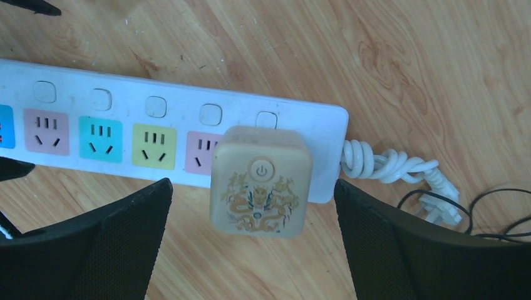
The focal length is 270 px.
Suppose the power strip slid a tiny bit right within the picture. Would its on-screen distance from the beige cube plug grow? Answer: no
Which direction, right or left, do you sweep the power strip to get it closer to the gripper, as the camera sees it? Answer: right
